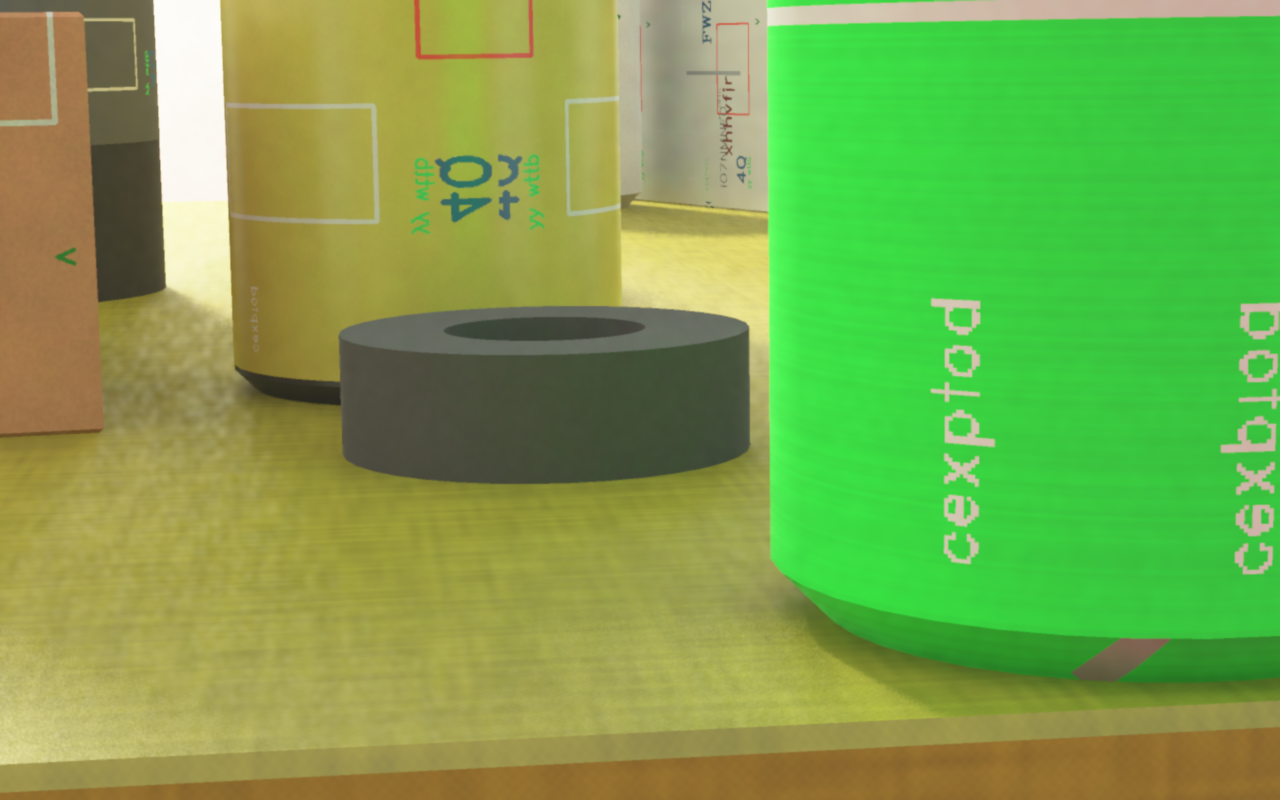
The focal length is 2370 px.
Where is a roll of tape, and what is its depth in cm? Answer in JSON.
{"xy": [545, 393], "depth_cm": 34.3}
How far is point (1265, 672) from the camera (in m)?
0.23
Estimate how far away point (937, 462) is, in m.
0.23
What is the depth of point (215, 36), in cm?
298.1
